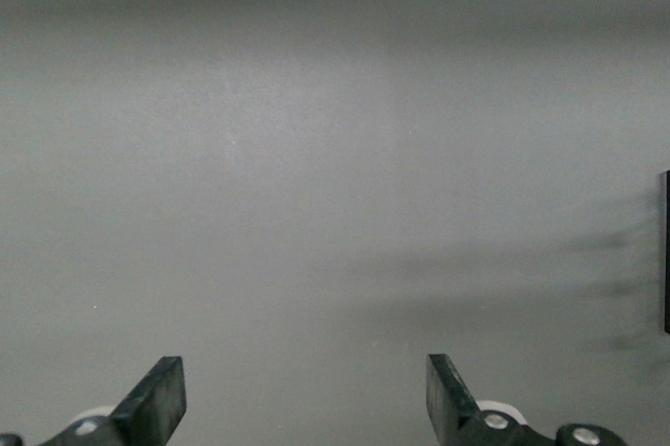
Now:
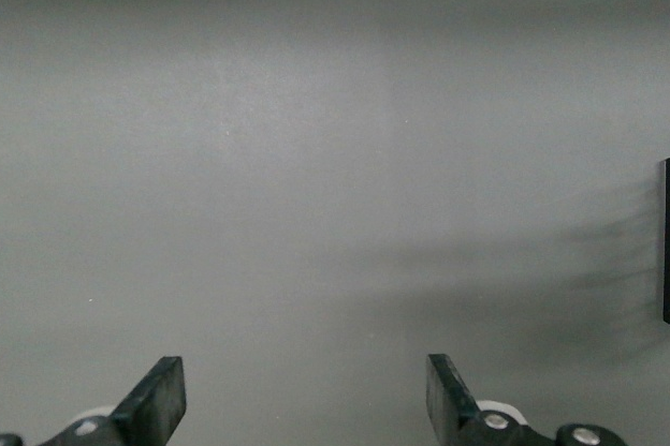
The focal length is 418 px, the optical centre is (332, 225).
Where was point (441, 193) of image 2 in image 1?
[445, 203]
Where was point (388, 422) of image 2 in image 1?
[390, 431]
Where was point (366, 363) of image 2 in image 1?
[369, 372]
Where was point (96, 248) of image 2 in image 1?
[102, 255]
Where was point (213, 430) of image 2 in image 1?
[215, 438]
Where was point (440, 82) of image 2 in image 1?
[444, 93]
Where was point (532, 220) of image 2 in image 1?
[534, 230]
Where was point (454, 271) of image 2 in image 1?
[457, 281]
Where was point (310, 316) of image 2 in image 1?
[314, 325]
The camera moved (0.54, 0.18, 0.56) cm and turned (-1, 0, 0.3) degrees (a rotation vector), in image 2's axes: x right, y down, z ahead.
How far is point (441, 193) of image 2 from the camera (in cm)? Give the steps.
In image 1: (445, 203)
Lens distortion: small
Without the rotation = (445, 203) rotated by (1, 0, -0.3) degrees = (445, 195)
Disparity in x = 445 - 441 = 4 px, too small to triangulate
Depth by eye ≈ 54.3 cm
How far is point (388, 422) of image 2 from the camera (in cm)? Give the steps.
In image 1: (390, 431)
Lens distortion: small
Without the rotation = (390, 431) rotated by (1, 0, -0.3) degrees = (391, 422)
Disparity in x = 391 - 388 = 3 px, too small to triangulate
Depth by eye ≈ 59.4 cm
